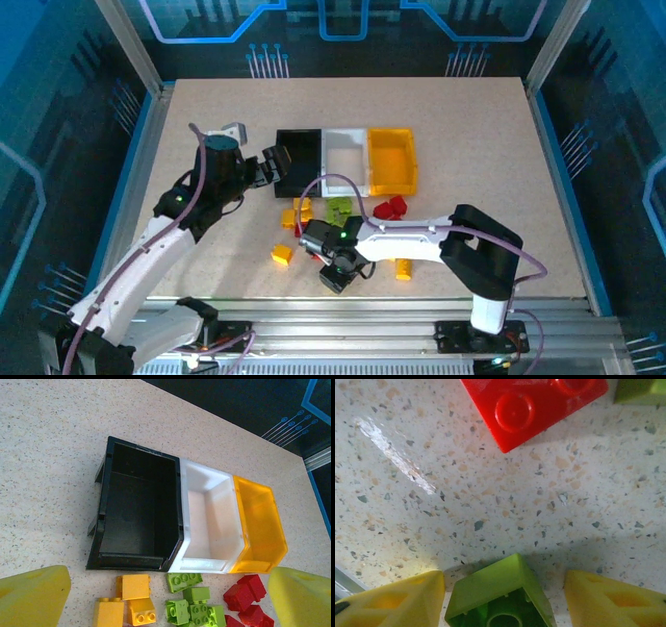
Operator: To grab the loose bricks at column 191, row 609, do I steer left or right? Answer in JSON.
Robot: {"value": "right"}
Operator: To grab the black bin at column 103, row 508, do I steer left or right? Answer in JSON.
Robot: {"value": "left"}
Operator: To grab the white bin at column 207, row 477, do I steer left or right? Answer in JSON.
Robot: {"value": "right"}
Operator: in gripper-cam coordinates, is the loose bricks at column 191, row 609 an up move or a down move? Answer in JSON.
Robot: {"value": "down"}
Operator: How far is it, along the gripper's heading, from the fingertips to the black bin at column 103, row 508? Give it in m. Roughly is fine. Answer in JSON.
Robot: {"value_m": 0.14}
